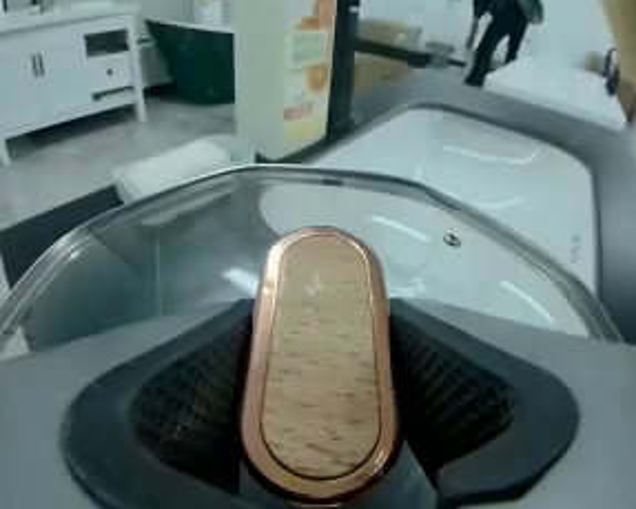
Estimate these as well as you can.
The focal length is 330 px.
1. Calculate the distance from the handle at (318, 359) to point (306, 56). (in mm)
around 281 millimeters
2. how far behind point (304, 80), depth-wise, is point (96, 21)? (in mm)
around 1134 millimeters
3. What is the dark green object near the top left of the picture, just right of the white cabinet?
A bathtub
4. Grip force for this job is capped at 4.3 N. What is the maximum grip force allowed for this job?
The maximum grip force allowed is 4.3 N.
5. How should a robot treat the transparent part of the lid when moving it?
Lift gently, keep level and avoid knocking the rim.
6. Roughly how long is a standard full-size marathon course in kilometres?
A marathon course is about 42.2 kilometres long.
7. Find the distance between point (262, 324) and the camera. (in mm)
around 108 millimeters
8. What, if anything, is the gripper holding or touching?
The gripper's black jaws are on either side of a wood-look handle with a copper-coloured rim, on a clear lid.
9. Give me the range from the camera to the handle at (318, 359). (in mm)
around 104 millimeters
